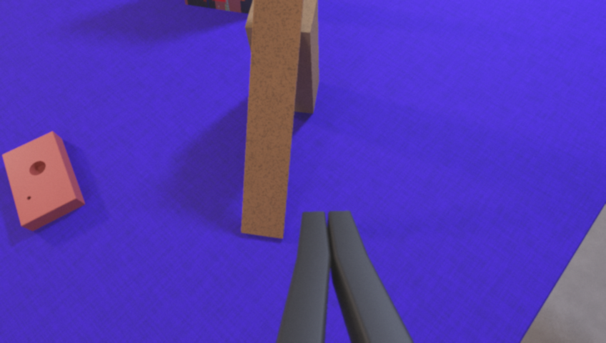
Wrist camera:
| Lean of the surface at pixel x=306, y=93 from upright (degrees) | 0 |
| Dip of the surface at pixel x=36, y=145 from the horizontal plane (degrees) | 0 |
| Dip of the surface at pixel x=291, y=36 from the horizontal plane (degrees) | 40 |
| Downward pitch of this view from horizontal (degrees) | 64 |
